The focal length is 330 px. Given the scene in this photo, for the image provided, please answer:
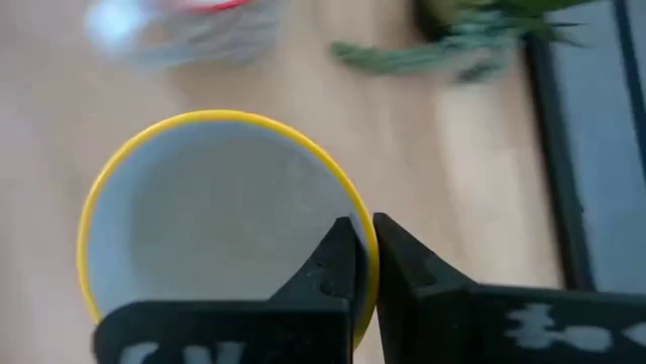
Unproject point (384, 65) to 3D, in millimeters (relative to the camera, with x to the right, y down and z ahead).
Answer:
(56, -105, 292)

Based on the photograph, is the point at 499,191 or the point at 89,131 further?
the point at 499,191

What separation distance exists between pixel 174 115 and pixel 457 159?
253 millimetres

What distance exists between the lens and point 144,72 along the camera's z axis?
0.237 metres

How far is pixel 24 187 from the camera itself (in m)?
0.257

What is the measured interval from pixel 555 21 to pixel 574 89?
127 millimetres

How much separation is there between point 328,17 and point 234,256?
25.5 cm

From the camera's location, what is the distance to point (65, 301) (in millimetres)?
263

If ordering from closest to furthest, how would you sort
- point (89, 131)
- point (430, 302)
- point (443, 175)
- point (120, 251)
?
point (430, 302), point (120, 251), point (89, 131), point (443, 175)

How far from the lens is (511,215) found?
12.74 inches

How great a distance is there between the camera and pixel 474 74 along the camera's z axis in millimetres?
314

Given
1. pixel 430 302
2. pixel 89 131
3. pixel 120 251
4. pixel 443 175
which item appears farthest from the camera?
pixel 443 175

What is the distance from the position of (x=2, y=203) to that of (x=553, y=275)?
0.504 m

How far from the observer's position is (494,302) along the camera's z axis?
0.038 m

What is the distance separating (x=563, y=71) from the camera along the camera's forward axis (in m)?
0.325

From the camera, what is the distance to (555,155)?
33.0 cm

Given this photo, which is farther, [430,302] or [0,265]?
[0,265]

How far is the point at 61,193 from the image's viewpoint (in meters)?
0.262

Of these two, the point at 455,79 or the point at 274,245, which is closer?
the point at 274,245

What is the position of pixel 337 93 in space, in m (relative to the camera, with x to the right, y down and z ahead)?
(0.014, -0.079, 0.288)

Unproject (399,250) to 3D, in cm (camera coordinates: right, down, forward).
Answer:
(1.8, 1.6, 7.8)

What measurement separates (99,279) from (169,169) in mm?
37

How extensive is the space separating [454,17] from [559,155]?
0.622 feet
